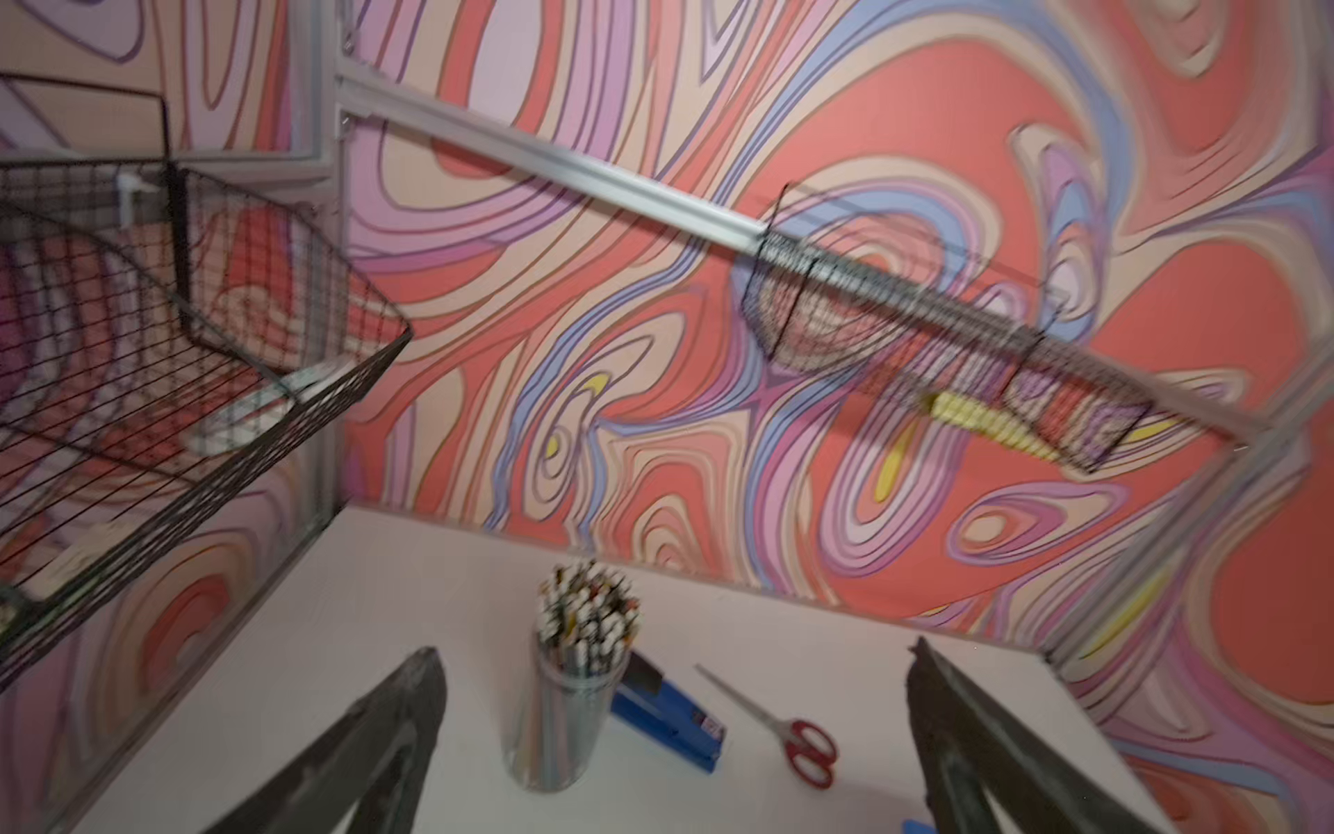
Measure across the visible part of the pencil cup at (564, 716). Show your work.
Actual size ≈ 7.1 cm
Edges: (520, 706), (601, 726)
Apparent size = √((601 - 520)² + (726 - 706)²) = 83 px
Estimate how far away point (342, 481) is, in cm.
62.0
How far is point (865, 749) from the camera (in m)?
0.55
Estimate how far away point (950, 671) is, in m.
0.09
